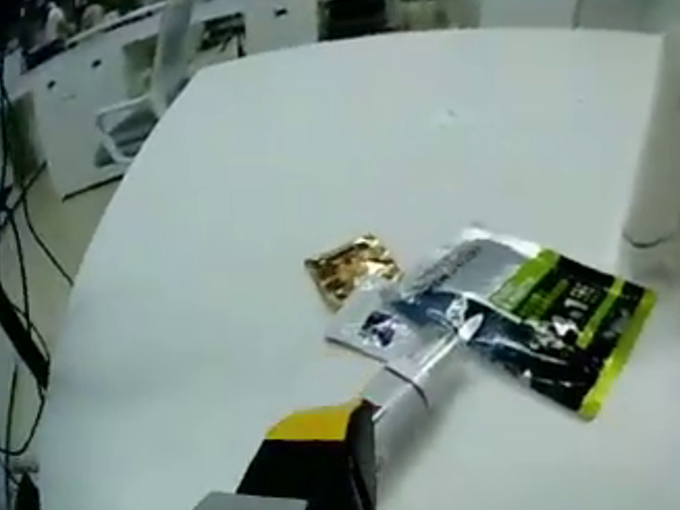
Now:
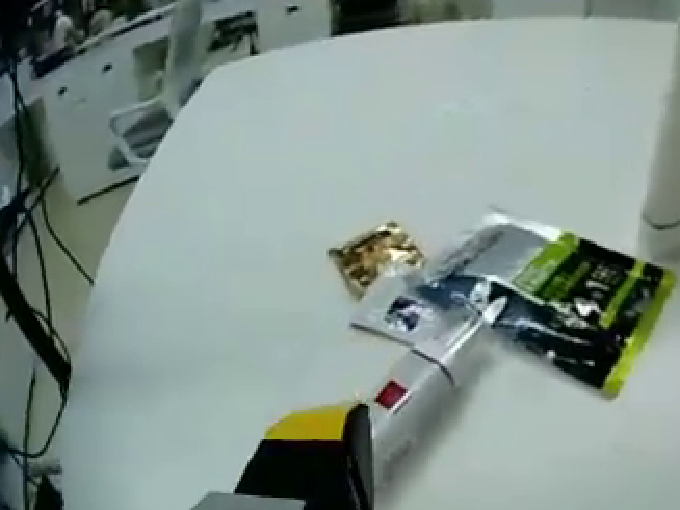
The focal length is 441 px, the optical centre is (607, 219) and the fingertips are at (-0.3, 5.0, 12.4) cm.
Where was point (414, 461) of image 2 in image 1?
[388, 479]
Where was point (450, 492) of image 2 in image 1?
[428, 509]
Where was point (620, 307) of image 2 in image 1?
[598, 327]
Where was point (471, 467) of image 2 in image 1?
[451, 483]
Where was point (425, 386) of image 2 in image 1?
[398, 405]
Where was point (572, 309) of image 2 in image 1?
[550, 328]
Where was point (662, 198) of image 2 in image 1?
[644, 216]
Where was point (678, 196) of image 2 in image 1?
[662, 214]
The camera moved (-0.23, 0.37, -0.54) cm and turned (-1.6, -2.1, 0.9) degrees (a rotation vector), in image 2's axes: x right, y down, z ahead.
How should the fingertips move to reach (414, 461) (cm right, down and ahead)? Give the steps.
In image 1: (388, 479)
Lens distortion: too large to triangulate
Depth ≈ 18.2 cm
Right of the camera ≈ -9.7 cm
Down from the camera ≈ 12.1 cm
Offset = (right, down, depth) - fingertips = (-9.7, 12.1, 18.2) - (-0.3, 5.0, 12.4) = (-9.4, 7.1, 5.8) cm
Would closing now pinch that exact spot? no
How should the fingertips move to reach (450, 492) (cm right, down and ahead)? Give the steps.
In image 1: (428, 509)
Lens distortion: too large to triangulate
Depth ≈ 17.3 cm
Right of the camera ≈ -7.6 cm
Down from the camera ≈ 13.2 cm
Offset = (right, down, depth) - fingertips = (-7.6, 13.2, 17.3) - (-0.3, 5.0, 12.4) = (-7.3, 8.2, 4.9) cm
Would closing now pinch that exact spot? no
